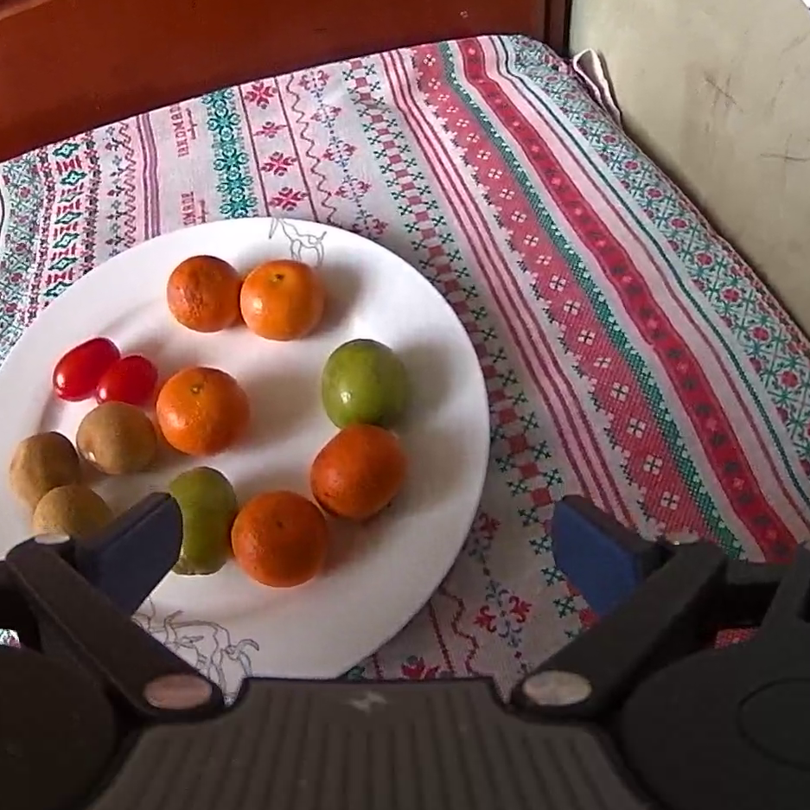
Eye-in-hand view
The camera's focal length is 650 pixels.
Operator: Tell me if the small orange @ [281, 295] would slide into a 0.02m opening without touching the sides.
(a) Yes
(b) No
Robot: (b) No
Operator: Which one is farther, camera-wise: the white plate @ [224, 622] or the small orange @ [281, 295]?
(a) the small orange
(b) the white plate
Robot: (a) the small orange
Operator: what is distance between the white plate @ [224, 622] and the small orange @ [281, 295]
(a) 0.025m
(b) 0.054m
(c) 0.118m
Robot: (c) 0.118m
